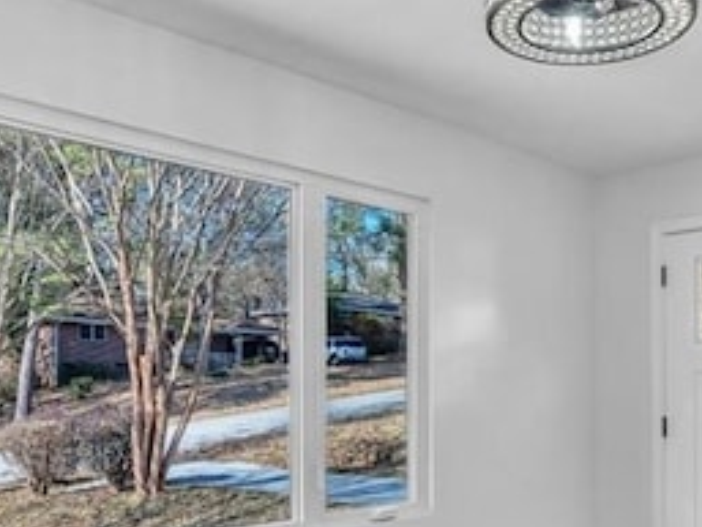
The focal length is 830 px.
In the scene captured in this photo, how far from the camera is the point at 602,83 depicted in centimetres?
311

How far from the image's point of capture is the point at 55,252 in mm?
2625

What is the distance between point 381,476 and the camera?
3.34 m

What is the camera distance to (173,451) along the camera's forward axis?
2.78 meters

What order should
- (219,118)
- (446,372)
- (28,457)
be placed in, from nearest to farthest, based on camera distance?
1. (28,457)
2. (219,118)
3. (446,372)

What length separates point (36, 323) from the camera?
8.39 ft

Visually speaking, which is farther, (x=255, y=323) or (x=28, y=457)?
(x=255, y=323)

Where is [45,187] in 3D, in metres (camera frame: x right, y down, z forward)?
(-0.87, -0.20, 2.62)

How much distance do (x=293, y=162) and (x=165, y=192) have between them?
19.4 inches

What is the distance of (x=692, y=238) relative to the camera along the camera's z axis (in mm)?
4004

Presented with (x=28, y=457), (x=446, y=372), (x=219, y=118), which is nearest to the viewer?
(x=28, y=457)

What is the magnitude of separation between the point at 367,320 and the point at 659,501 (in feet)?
6.15

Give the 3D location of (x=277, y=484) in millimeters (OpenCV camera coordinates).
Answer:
(-263, 812, 3011)

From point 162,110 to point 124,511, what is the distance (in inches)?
49.9

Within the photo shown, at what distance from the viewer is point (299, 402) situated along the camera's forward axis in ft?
10.1

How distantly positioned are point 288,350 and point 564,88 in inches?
56.5

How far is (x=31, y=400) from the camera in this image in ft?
8.26

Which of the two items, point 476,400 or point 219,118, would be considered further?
point 476,400

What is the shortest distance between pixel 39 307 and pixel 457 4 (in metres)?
1.51

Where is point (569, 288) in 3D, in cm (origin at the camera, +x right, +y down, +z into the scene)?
(114, 13, 425)

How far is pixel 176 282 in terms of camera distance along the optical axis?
286cm

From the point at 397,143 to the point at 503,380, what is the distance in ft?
3.94
